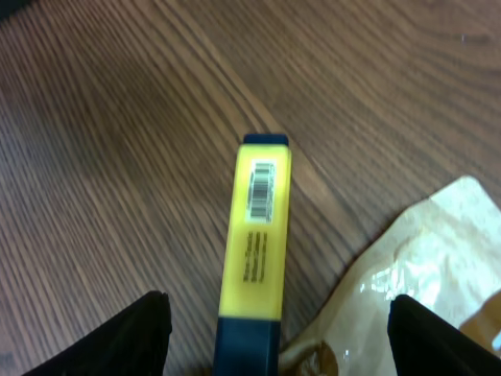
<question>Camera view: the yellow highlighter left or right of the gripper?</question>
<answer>left</answer>
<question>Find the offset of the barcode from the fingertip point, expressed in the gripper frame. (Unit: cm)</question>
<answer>left: 1.0, up: 0.7, forward: 6.1</answer>
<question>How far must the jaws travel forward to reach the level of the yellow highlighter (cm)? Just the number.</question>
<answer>3.6</answer>
